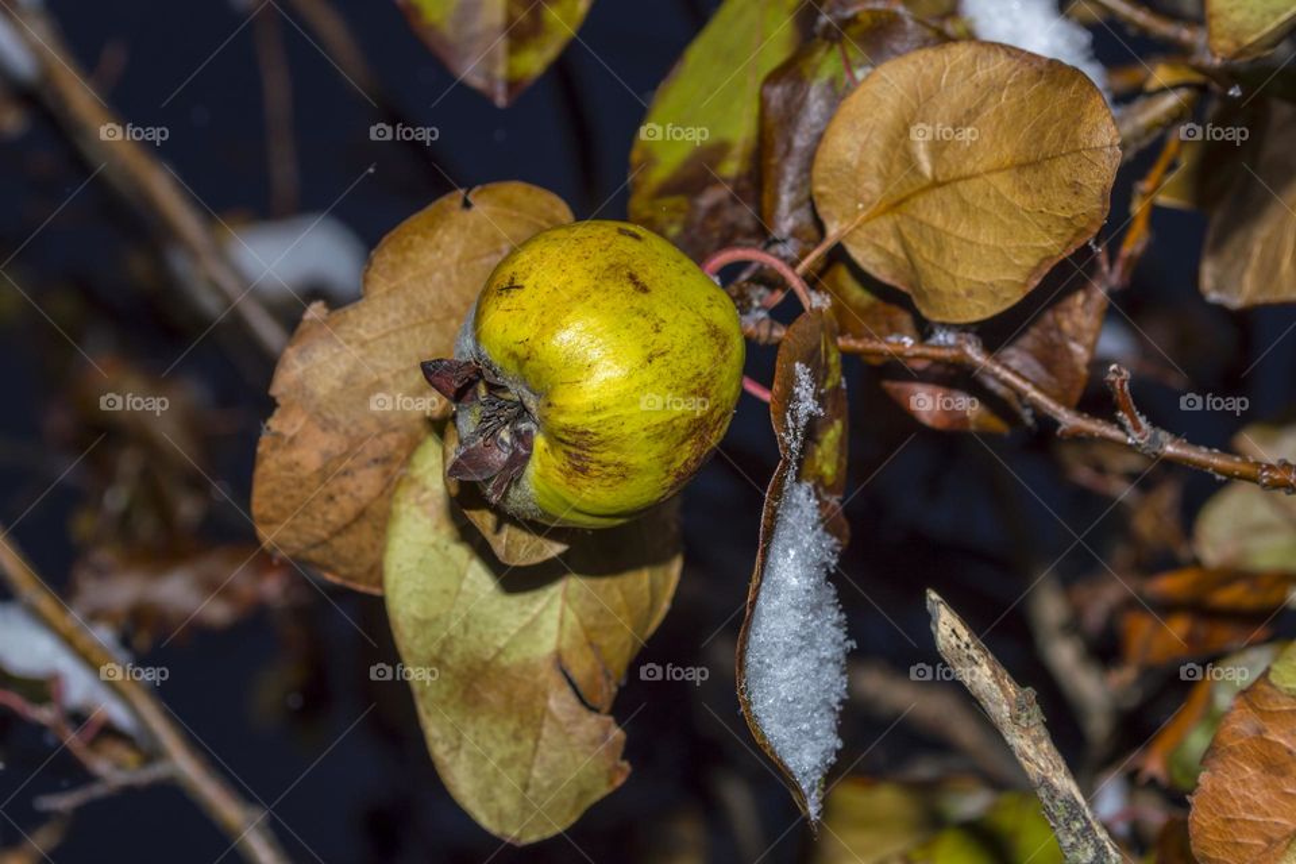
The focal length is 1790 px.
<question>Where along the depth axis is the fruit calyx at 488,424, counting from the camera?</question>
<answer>29.4 centimetres</answer>
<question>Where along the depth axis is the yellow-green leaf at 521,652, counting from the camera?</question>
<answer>33.0 centimetres</answer>
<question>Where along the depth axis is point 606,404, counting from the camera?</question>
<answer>28.0 centimetres</answer>
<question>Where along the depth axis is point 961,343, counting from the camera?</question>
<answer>31.7 centimetres</answer>
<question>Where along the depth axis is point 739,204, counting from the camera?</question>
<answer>33.3 centimetres</answer>
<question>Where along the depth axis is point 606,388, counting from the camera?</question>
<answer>27.9 centimetres</answer>
